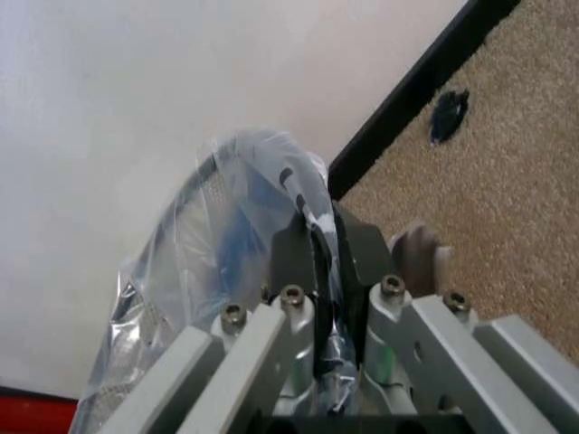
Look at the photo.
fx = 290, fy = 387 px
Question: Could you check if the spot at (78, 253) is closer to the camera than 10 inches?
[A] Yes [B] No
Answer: [B]

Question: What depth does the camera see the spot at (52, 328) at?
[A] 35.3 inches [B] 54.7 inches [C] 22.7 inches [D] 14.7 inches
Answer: [C]

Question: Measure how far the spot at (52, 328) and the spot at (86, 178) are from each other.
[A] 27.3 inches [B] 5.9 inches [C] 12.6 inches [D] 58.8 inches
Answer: [C]

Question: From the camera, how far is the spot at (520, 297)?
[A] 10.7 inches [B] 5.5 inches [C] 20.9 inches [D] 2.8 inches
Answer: [A]

